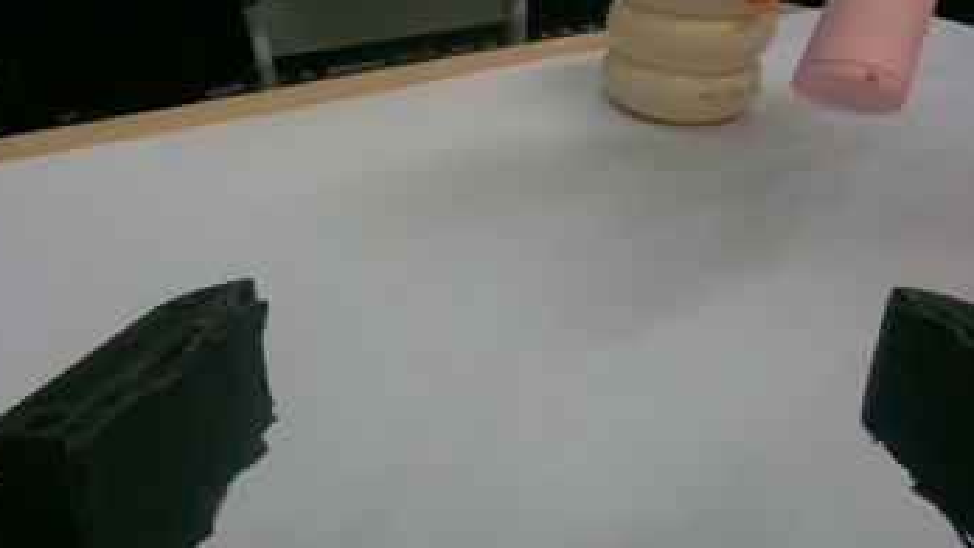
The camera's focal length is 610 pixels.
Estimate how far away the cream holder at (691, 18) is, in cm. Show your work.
True size ~ 9.4 cm
Edge pixels: (610, 35), (770, 35)
Size in pixels = 770 - 610 = 160 px
Distance from the camera = focal length * true size / size in pixels = 610 * 9.4 / 160 = 35.8 cm
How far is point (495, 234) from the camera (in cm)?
29.0
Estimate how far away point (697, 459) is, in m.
0.192
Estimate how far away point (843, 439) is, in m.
0.198
